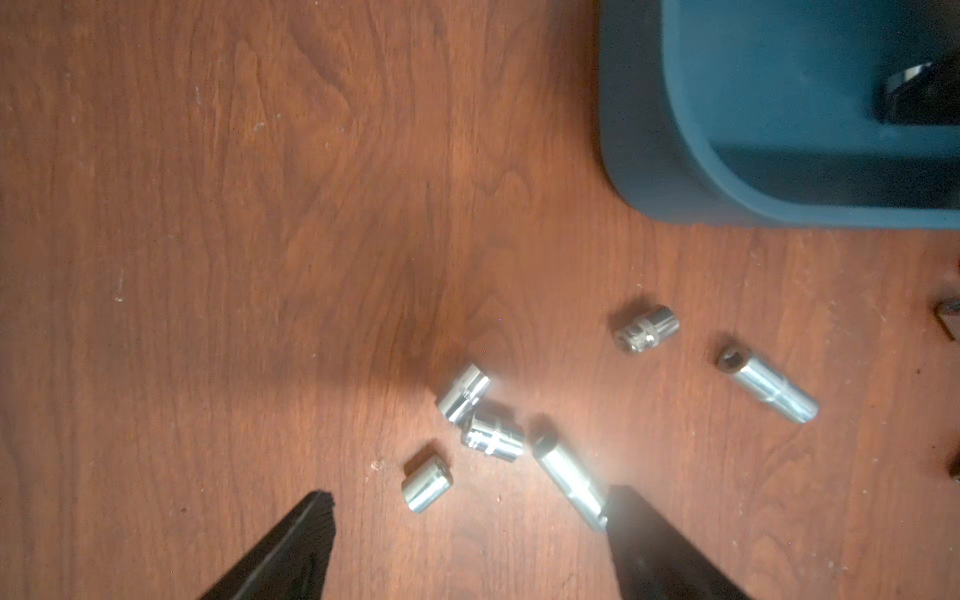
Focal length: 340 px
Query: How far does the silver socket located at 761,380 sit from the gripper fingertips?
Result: 16.1 centimetres
